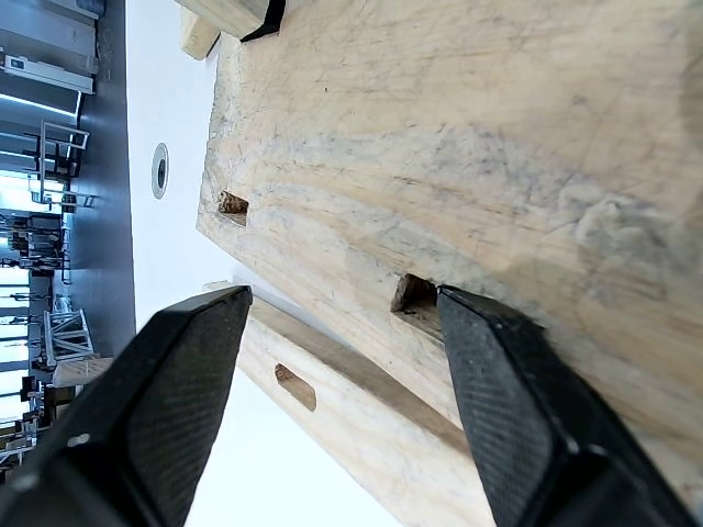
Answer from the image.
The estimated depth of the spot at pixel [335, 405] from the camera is 5.1 in.
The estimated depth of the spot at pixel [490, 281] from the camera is 4.2 in.
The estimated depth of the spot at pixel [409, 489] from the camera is 5.0 in.
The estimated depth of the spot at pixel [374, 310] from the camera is 4.5 in.
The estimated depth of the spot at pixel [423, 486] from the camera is 5.0 in.
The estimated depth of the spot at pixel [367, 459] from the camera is 4.7 in.
